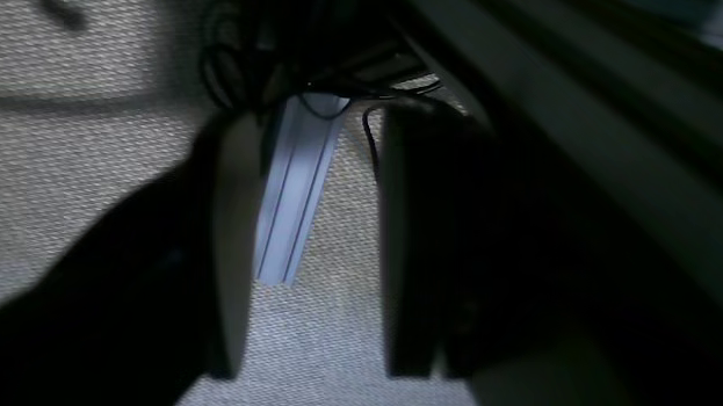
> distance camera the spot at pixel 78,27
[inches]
Maybe 18.1 in.
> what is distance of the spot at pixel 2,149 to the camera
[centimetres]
Roughly 49.8 cm from the viewpoint.
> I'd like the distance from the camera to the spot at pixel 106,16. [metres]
Roughly 0.458 m.
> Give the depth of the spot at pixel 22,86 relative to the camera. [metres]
Roughly 0.474 m from the viewpoint.
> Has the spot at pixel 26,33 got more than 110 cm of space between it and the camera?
no
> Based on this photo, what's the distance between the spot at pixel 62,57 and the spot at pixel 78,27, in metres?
About 0.028 m.
